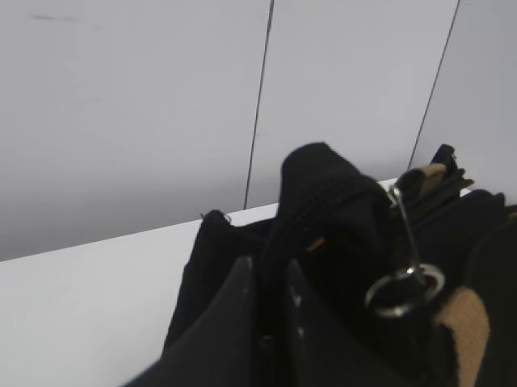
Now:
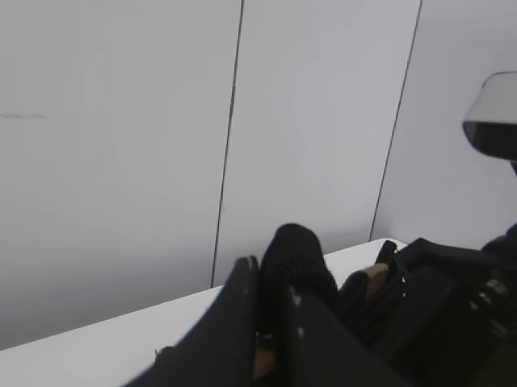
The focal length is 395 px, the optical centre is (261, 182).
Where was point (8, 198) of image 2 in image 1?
[43, 109]
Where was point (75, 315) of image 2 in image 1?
[113, 232]
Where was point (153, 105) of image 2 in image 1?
[186, 14]
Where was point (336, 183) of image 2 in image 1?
[375, 113]
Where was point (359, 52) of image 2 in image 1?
out of view
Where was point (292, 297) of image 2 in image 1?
on the gripper
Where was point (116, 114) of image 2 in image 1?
[148, 22]
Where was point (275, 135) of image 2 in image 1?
[313, 56]
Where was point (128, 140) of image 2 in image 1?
[161, 53]
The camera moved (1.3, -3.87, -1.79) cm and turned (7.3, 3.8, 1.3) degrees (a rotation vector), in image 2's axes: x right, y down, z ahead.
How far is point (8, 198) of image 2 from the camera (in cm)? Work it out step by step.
Match in image 1: (43, 109)
Lens distortion: small
With the camera's turn undone = (43, 109) rotated by (-7.3, -3.8, -1.3) degrees = (10, 164)
Shift in y = 164 − 198 = -34 px
Pixels from centre = 164 − 182 = -18 px
Depth = (focal length × move down − pixels from centre × move ahead) / shift = (395 × (-3.87) − (-18) × (-1.79)) / (-34) = (-1528.65 − 32.22) / (-34) = -1560.87 / (-34) = 45.9 cm
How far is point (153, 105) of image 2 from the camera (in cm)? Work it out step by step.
Match in image 1: (186, 14)
Lens distortion: small
With the camera's turn undone = (186, 14) rotated by (-7.3, -3.8, -1.3) degrees = (159, 71)
Shift in y = 71 − 105 = -34 px
Pixels from centre = 71 − 182 = -111 px
Depth = (focal length × move down − pixels from centre × move ahead) / shift = (395 × (-3.87) − (-111) × (-1.79)) / (-34) = (-1528.65 − 198.69) / (-34) = -1727.34 / (-34) = 50.8 cm
